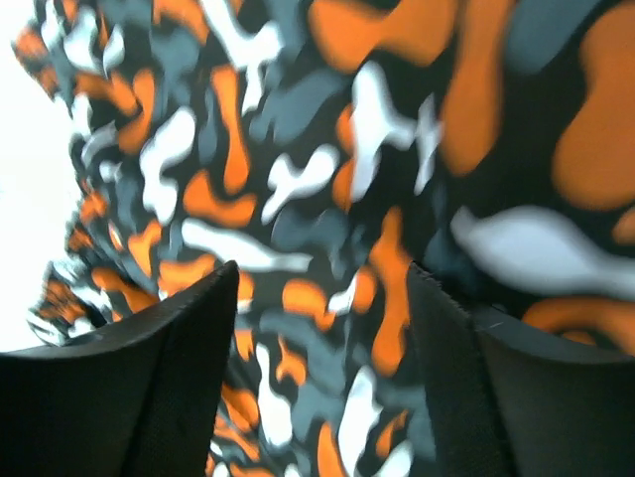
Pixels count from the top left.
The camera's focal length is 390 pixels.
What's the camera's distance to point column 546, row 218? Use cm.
11.7 cm
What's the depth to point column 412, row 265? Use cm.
14.8 cm
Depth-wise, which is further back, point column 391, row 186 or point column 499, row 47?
point column 391, row 186
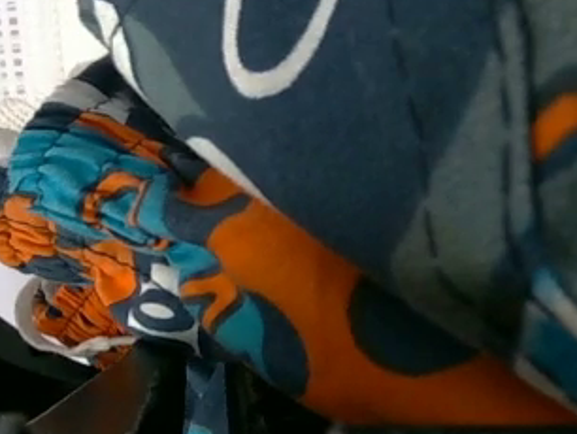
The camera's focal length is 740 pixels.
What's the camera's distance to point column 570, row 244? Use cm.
6.3 cm
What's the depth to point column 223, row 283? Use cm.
9.3 cm
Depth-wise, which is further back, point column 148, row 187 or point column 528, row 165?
point column 148, row 187
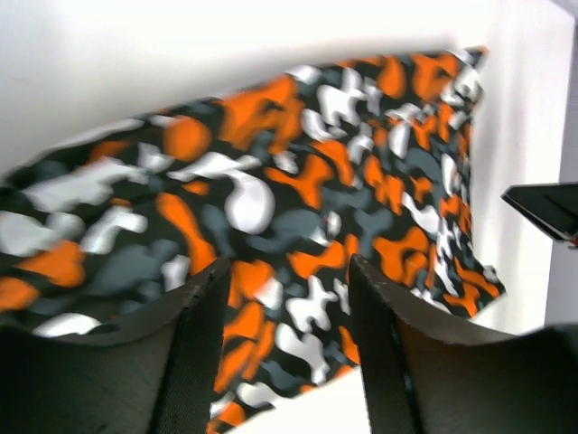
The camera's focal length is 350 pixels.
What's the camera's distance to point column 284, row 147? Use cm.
27.3 cm
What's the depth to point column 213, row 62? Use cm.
25.6 cm
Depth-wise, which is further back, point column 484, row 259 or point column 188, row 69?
point column 484, row 259
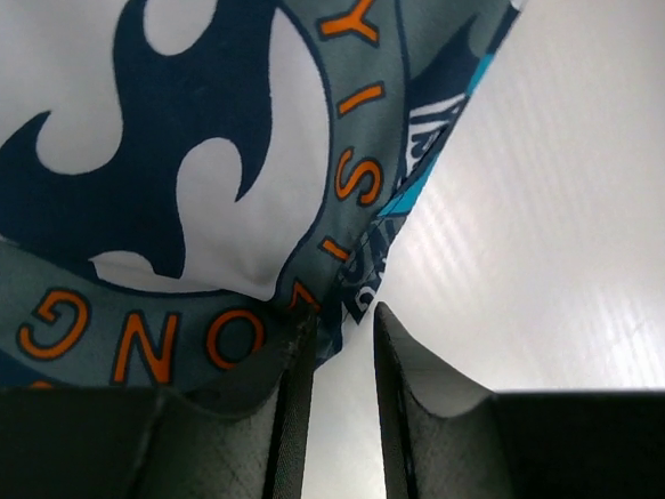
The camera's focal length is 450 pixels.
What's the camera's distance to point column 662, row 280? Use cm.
19.2 cm
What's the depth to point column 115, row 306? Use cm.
13.6 cm
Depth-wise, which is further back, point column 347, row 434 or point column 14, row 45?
point column 347, row 434
